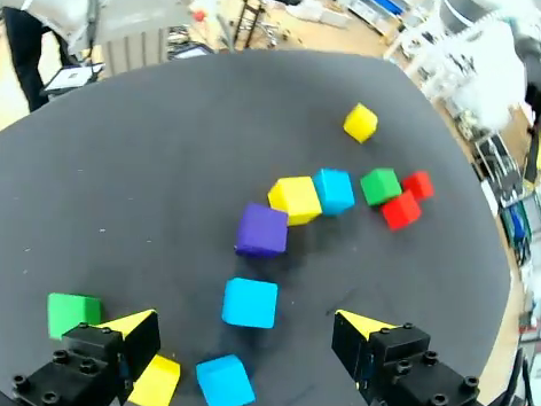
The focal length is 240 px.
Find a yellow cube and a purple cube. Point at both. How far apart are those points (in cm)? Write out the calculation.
Yellow cube: at (291, 196), depth ~ 18.2 cm
Purple cube: at (264, 225), depth ~ 16.7 cm
Difference in the image plane ~ 3.1 cm
Depth difference = 18.2 - 16.7 = 1.5 cm
Distance = sqrt(difference in the image plane**2 + depth difference**2) = sqrt(3.1**2 + 1.5**2) = 3.4 cm
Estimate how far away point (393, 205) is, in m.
0.231
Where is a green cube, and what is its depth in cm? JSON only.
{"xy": [381, 186], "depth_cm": 22.3}
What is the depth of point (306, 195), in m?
0.186
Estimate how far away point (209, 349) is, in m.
0.159
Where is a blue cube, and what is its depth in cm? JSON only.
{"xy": [222, 380], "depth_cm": 12.9}
